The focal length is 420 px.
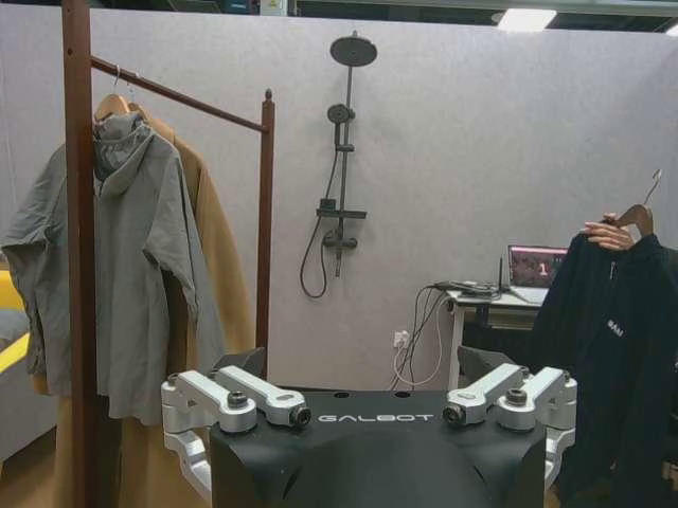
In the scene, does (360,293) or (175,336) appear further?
(360,293)

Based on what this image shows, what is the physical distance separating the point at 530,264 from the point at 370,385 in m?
1.109

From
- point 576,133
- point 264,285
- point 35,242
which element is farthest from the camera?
point 576,133

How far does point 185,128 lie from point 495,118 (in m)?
1.724

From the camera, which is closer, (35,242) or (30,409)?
(35,242)

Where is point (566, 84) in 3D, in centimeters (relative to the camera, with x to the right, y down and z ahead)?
(122.4, -95.2, 225.0)

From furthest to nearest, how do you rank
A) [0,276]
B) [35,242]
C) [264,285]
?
1. [0,276]
2. [264,285]
3. [35,242]

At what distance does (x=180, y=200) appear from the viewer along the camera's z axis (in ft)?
2.790

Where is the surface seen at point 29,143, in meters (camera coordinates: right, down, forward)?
(-1.718, -0.639, 2.281)

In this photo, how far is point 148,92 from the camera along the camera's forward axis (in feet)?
7.577

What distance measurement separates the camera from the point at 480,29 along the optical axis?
2.240m

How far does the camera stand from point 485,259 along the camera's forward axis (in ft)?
7.746

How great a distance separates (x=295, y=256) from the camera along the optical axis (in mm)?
2400

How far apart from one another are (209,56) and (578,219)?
2.238m

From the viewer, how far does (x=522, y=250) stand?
85.65 inches

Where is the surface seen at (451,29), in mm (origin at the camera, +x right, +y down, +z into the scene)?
(584, -1211, 2181)

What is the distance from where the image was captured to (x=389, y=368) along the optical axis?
8.021 feet

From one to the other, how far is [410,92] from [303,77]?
596 mm

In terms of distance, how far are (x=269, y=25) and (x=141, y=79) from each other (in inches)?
59.50

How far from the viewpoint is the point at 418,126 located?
7.559 ft

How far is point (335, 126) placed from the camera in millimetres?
2196

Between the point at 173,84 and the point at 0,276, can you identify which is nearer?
the point at 0,276

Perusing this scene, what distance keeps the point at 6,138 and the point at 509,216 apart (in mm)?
2733
